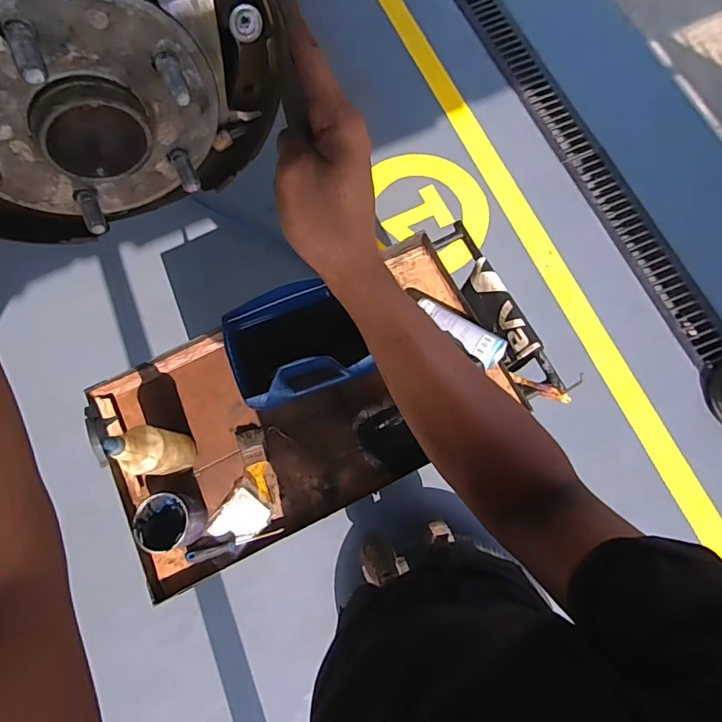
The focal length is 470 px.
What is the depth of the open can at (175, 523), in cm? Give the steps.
Opposite edges: (132, 523), (207, 523)
True size across the view ~ 13.9 cm
Size in the image = 207 - 132 = 75 px
Depth = focal length * true size / size in the image = 470 * 13.9 / 75 = 87.1 cm
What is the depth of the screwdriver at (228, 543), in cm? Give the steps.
Opposite edges: (184, 553), (283, 532)
True size across the view ~ 19.2 cm
Size in the image = sqrt((283 - 184)**2 + (553 - 532)**2) = 101 px
Depth = focal length * true size / size in the image = 470 * 19.2 / 101 = 89.3 cm
